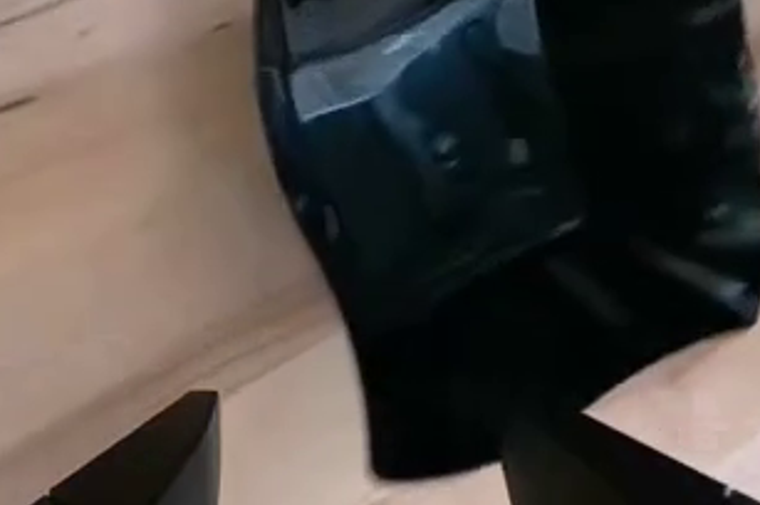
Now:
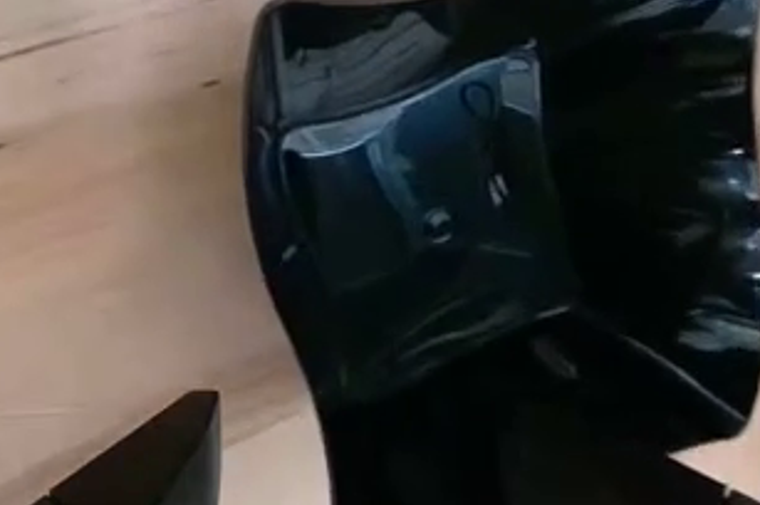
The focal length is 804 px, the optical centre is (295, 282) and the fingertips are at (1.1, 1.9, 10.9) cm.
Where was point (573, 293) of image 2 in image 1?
[582, 206]
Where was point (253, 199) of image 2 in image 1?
[271, 136]
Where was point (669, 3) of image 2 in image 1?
out of view
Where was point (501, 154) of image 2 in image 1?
[503, 74]
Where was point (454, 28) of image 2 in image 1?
out of view
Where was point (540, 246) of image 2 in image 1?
[547, 162]
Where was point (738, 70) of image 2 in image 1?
out of view
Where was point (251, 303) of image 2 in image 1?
[276, 235]
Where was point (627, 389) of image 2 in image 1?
[640, 295]
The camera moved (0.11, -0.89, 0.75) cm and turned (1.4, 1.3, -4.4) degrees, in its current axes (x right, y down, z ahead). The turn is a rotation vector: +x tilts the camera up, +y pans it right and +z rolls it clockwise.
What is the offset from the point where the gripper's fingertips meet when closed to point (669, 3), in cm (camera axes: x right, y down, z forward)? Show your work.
Same point in image 1: out of view, so can't triangulate
Estimated depth ≈ 11.9 cm
Right of the camera = (x - centre x) · depth / focal length = (669 - 295) · 11.9 / 804 = 5.5 cm
Down from the camera = (y - centre y) · depth / focal length = (3 - 282) · 11.9 / 804 = -4.1 cm
From the fingertips = (right, down, depth) - fingertips = (5.5, -4.1, 11.9) - (1.1, 1.9, 10.9) = (4.4, -6.0, 1.0) cm
Between the fingers? no
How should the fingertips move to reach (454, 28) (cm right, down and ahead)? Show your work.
Same point in image 1: out of view, so can't triangulate
Estimated depth ≈ 11.2 cm
Right of the camera = (x - centre x) · depth / focal length = (454 - 295) · 11.2 / 804 = 2.2 cm
Down from the camera = (y - centre y) · depth / focal length = (28 - 282) · 11.2 / 804 = -3.5 cm
From the fingertips = (right, down, depth) - fingertips = (2.2, -3.5, 11.2) - (1.1, 1.9, 10.9) = (1.1, -5.4, 0.3) cm
Between the fingers? no
